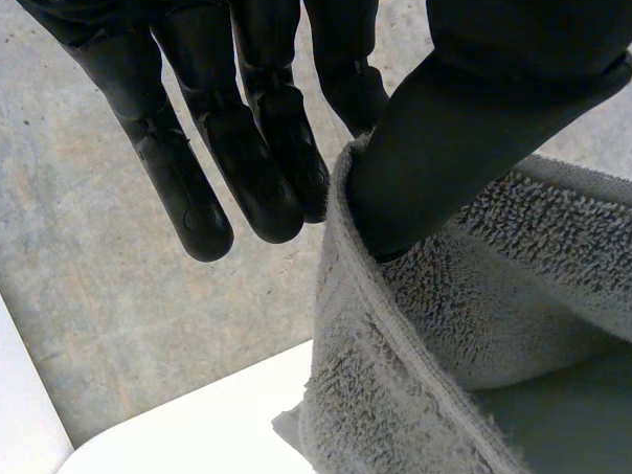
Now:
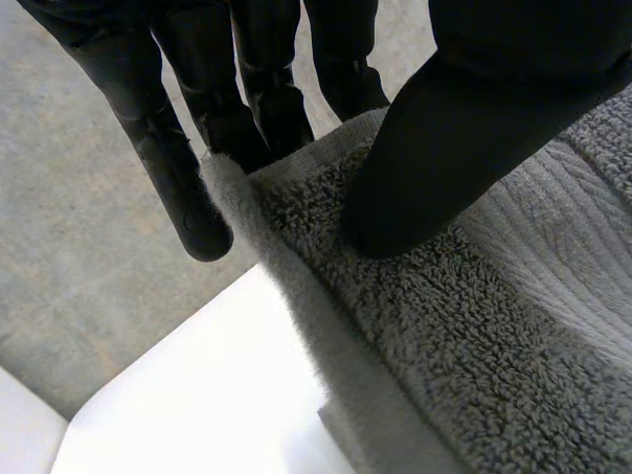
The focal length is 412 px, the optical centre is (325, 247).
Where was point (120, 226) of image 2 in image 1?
[177, 286]
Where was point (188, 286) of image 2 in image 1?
[217, 355]
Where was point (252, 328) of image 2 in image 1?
[254, 415]
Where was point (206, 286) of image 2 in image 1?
[232, 360]
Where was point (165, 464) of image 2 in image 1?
out of view
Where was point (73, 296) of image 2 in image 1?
[119, 336]
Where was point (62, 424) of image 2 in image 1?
[68, 448]
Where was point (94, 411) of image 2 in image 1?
[97, 448]
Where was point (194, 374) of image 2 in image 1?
[189, 442]
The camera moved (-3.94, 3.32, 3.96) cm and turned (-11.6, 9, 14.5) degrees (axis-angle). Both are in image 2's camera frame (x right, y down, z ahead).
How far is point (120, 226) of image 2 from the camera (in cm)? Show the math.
Match in image 1: (177, 286)
Lens distortion: small
With the camera's turn undone = (177, 286) rotated by (11.6, -9, -14.5) degrees = (106, 250)
Shift in y = 250 - 226 = 24 px
Pixels from centre = 250 - 247 = 3 px
Depth = (focal length * move down - pixels from centre * move ahead) / shift = (412 * 3.32 - 3 * 3.96) / 24 = (1367.84 - 11.88) / 24 = 1355.96 / 24 = 56.5 cm
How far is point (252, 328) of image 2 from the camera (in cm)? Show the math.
Match in image 1: (254, 415)
Lens distortion: small
With the camera's turn undone = (254, 415) rotated by (11.6, -9, -14.5) degrees = (226, 348)
Shift in x = 226 - 252 = -26 px
Pixels from centre = 226 - 325 = -99 px
Depth = (focal length * move right - pixels from centre * move ahead) / shift = (412 * (-3.94) - (-99) * 3.96) / (-26) = (-1623.28 - (-392.04)) / (-26) = -1231.24 / (-26) = 47.4 cm
